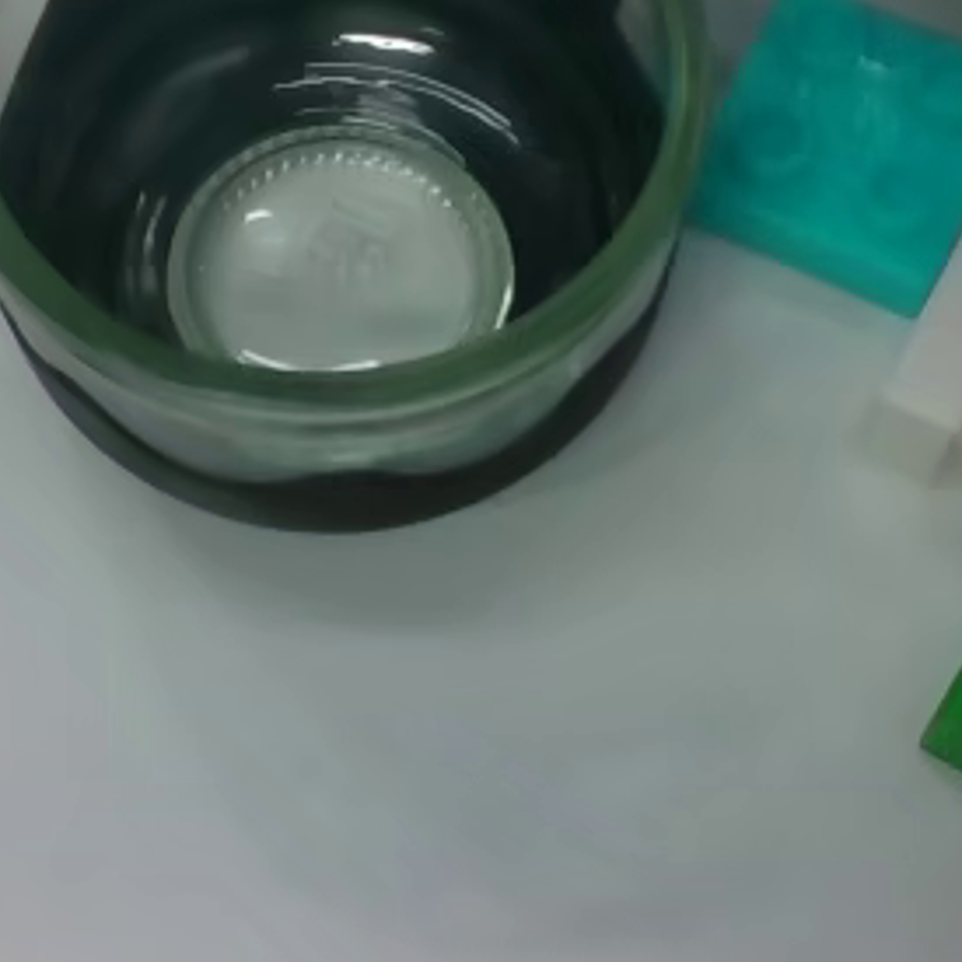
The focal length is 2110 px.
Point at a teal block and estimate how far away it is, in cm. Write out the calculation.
Position in the image: (858, 134)
Endpoints: (800, 266), (908, 23)
Size in pixels = sqrt((908 - 800)^2 + (266 - 23)^2) = 266 px
Physical size: about 3.2 cm
Distance from the camera = focal length * physical size / size in pixels = 2110 * 3.2 / 266 = 25.4 cm
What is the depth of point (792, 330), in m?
0.247
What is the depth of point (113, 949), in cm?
22.0
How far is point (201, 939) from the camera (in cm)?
22.1
